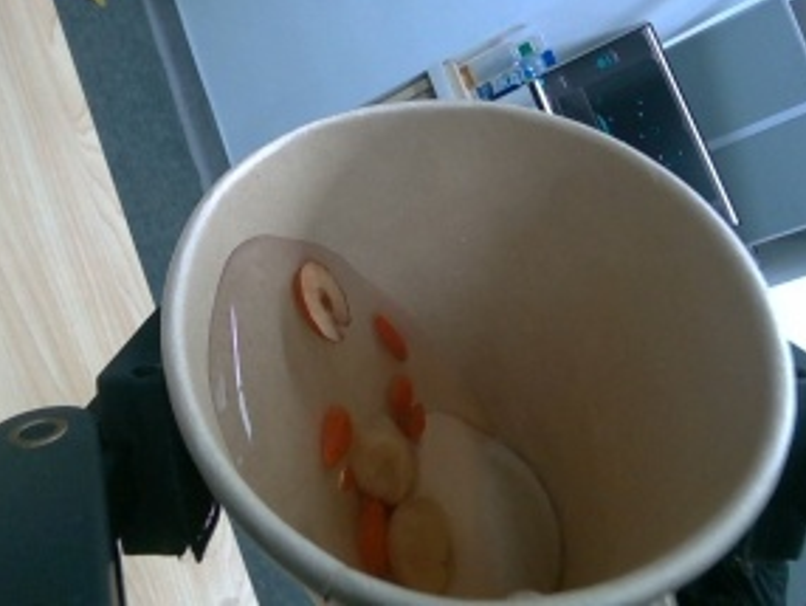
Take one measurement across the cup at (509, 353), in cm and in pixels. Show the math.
Real size ≈ 7.0 cm
Edges: (164, 353), (787, 353)
Size in pixels = 787 - 164 = 623 px
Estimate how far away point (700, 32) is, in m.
1.874
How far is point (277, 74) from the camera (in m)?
1.616
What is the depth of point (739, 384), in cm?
7.3
